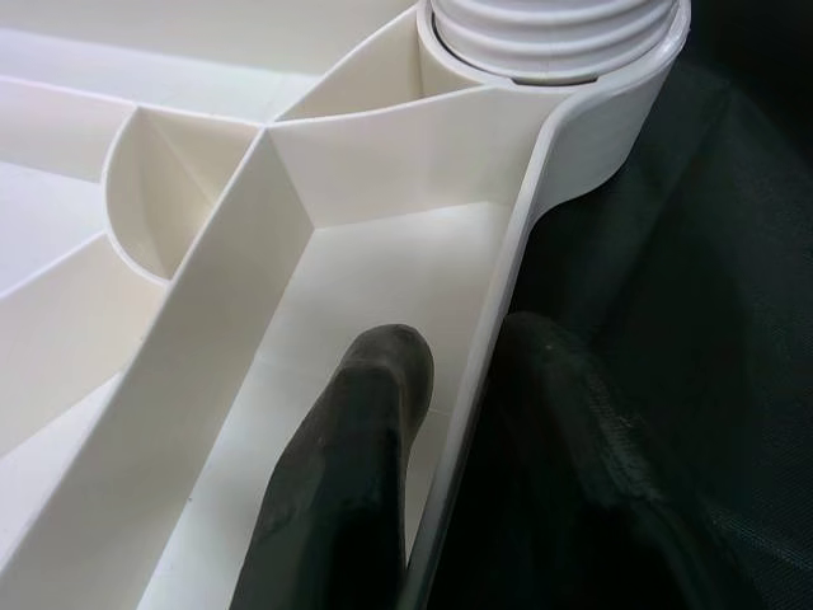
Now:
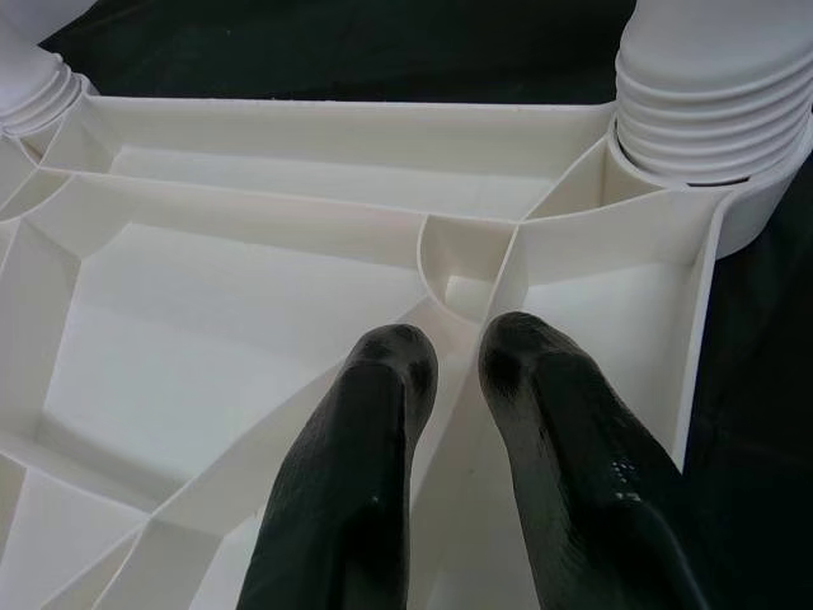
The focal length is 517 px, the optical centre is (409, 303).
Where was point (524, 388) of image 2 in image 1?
on the gripper
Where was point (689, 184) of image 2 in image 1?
[514, 81]
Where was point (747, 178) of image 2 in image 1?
[596, 77]
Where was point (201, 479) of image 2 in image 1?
out of view
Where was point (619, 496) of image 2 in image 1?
on the gripper
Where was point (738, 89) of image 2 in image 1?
out of view
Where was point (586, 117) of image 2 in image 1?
out of view
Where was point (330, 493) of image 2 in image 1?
on the gripper
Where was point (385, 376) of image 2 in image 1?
on the gripper
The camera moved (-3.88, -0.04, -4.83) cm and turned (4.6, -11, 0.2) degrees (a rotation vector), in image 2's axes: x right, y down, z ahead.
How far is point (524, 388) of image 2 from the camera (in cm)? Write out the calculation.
Same point in image 1: it moves with the camera, so can't triangulate
Depth by eye: about 7.6 cm
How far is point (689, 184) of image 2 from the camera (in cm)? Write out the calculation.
Same point in image 1: (514, 81)
Lens distortion: small
Without the rotation = (514, 81) rotated by (-4.6, 11, -0.2) degrees = (617, 117)
Disparity in x = 617 - 689 = -72 px
Pixels from centre = 617 - 409 = 208 px
Depth = (focal length * move right - pixels from centre * move ahead) / disparity = (517 * (-3.88) - 208 * (-4.83)) / (-72) = (-2005.96 - (-1004.64)) / (-72) = -1001.32 / (-72) = 13.9 cm
